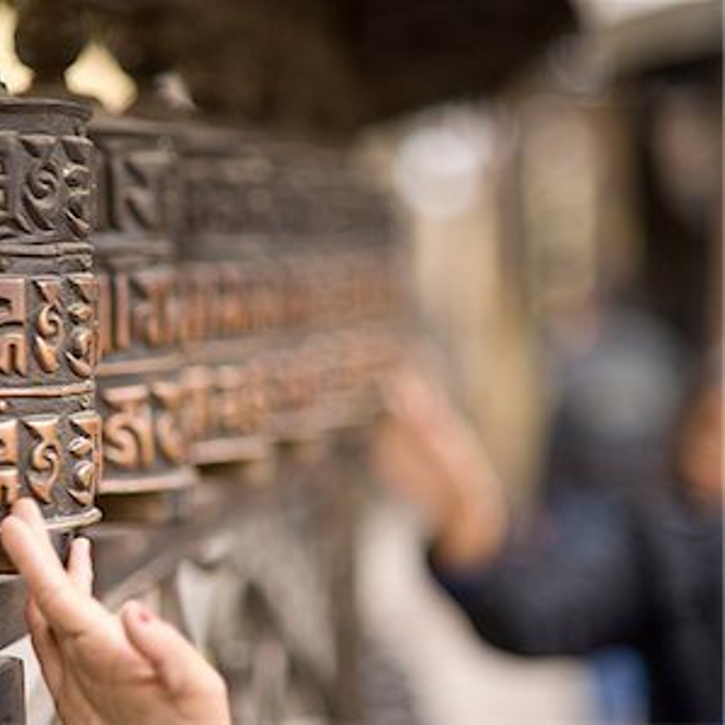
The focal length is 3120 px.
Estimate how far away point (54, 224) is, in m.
1.550
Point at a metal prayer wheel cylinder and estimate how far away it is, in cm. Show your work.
Position in the image: (25, 318)
Edge pixels: (6, 566), (20, 100)
Size in the image = √((20 − 6)² + (566 − 100)²) = 466 px
Physical size ≈ 23.0 cm
Distance = focal length × physical size ÷ size in the image = 3120 × 23.0 ÷ 466 = 154.0 cm
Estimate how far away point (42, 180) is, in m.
1.540
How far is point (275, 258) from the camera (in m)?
2.212
